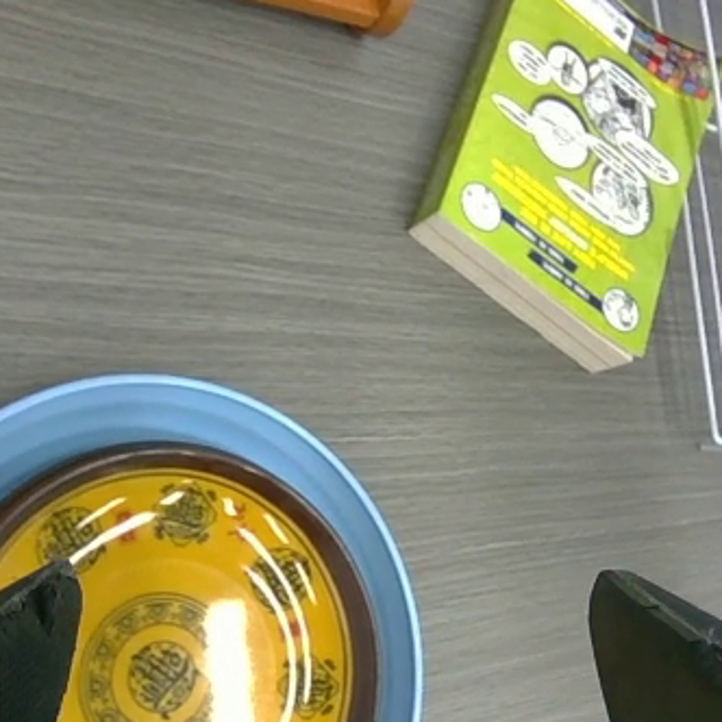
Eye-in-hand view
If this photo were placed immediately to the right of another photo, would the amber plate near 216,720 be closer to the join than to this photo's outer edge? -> yes
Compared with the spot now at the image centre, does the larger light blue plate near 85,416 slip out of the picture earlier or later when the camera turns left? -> later
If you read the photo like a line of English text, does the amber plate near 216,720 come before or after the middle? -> before
